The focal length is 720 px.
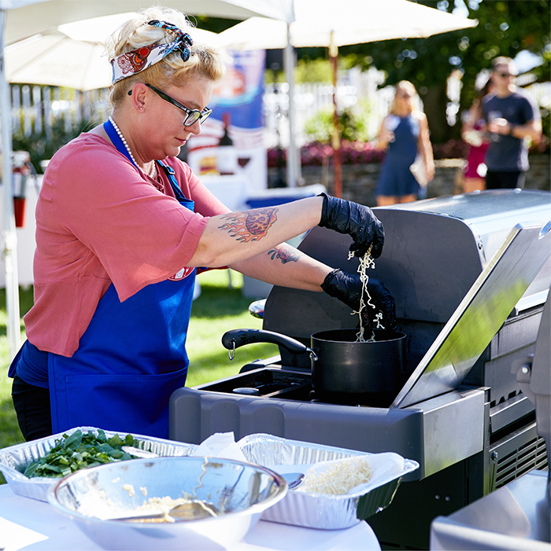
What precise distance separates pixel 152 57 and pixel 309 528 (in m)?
1.06

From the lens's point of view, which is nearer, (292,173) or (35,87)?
(292,173)

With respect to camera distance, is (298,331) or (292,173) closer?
(298,331)

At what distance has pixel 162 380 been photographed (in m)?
1.72

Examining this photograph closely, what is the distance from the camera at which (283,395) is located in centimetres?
163

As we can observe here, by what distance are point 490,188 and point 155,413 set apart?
19.9 feet

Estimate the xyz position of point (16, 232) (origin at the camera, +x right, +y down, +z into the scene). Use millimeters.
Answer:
(-2356, -395, 6578)

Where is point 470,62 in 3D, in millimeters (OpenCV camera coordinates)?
(3726, -4080, 13805)

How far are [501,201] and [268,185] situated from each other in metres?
10.4

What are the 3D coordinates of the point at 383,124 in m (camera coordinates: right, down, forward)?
(1.20, -1.68, 8.02)

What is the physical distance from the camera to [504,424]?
5.44 ft

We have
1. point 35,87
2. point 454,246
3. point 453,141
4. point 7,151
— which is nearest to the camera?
point 454,246

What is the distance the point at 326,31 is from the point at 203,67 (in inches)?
207

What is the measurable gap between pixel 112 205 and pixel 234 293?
5477 millimetres

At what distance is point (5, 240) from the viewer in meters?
4.23

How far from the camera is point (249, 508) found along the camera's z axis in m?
0.95

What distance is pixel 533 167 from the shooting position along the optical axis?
41.1 feet

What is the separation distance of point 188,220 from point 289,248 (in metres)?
0.47

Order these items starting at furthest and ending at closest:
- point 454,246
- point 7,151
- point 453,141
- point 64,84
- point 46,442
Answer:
1. point 453,141
2. point 64,84
3. point 7,151
4. point 454,246
5. point 46,442

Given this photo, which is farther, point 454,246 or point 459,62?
point 459,62

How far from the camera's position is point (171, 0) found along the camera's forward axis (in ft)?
14.8

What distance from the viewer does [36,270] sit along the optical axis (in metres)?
1.70

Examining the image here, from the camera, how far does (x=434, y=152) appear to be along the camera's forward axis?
13758 millimetres
